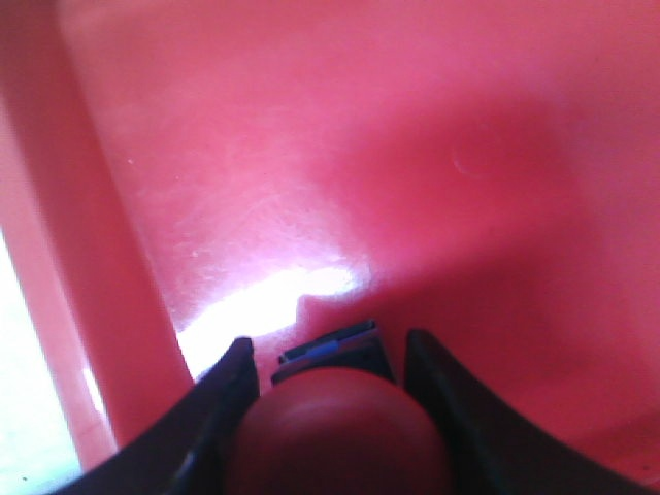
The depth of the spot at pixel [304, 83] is 0.164 m.
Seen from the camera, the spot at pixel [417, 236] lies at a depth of 0.158 m.
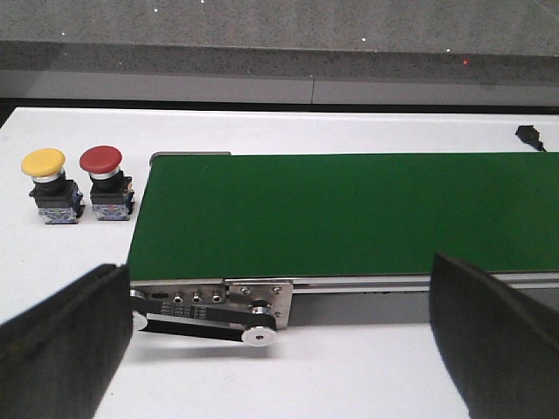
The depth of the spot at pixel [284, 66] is 0.571 m.
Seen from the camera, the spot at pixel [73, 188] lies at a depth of 0.444 m.
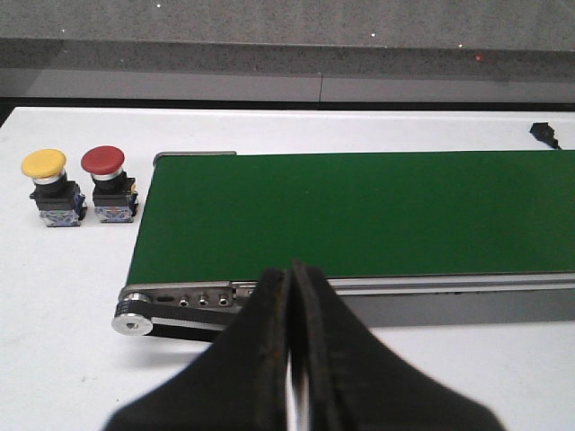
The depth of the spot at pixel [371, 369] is 0.070 m.
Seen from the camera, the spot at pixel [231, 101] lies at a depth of 0.614 m.
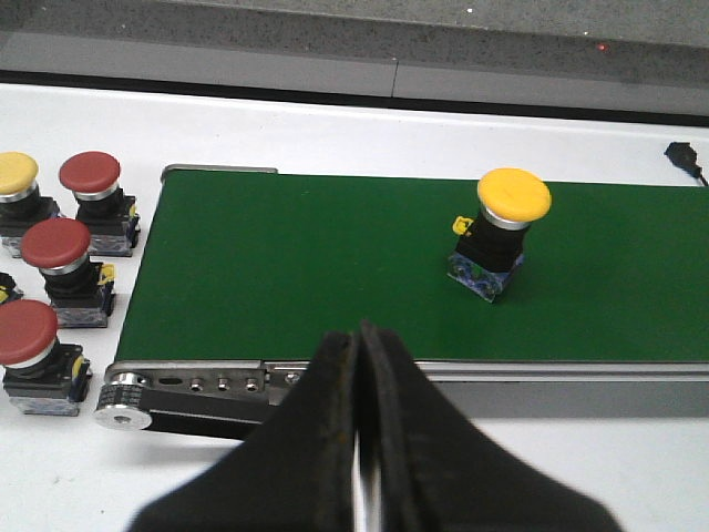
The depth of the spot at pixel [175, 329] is 0.297 m.
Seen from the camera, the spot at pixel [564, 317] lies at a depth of 0.324 m.
